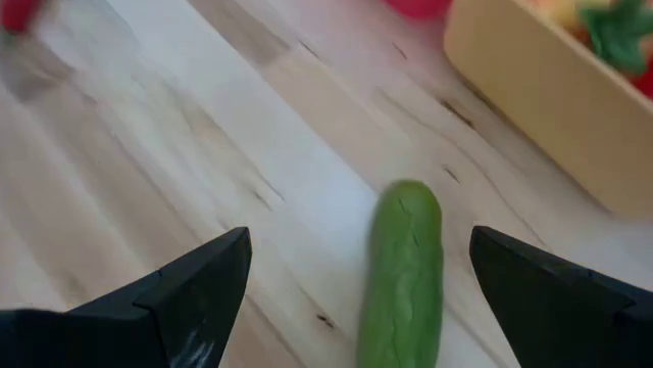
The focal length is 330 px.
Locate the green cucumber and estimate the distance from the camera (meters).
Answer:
(402, 271), 0.156 meters

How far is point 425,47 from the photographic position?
0.236 metres

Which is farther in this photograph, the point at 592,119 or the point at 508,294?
the point at 592,119

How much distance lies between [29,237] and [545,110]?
12.17 inches

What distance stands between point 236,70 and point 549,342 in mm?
224

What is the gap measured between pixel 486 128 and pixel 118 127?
0.242 meters

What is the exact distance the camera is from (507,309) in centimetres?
8.7

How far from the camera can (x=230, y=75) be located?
22.6 cm

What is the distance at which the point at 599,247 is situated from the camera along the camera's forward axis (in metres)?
0.201

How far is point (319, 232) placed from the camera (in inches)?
7.85

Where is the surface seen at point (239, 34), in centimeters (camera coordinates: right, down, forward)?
(-6.5, -10.9, 23.5)

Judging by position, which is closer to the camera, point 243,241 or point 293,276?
point 243,241

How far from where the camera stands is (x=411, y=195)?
174mm

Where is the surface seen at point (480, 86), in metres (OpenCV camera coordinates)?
(0.100, -0.067, 0.220)

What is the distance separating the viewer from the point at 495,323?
188mm

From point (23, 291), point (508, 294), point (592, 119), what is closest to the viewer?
point (508, 294)

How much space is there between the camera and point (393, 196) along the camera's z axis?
6.97 inches

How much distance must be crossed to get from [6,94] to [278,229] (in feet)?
0.672
